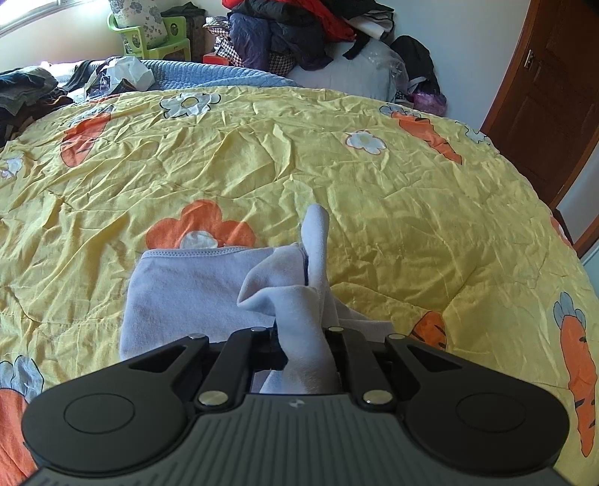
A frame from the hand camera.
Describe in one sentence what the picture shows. A black two-jawed gripper holds up part of a pale lilac-grey piece of fabric lying on a yellow bedspread printed with carrots and flowers, with piled clothes, a green chair and a brown door in the background.
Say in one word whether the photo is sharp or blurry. Sharp
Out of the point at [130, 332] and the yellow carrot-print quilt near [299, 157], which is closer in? The point at [130, 332].
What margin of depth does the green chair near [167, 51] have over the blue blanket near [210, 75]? Approximately 82.9 cm.
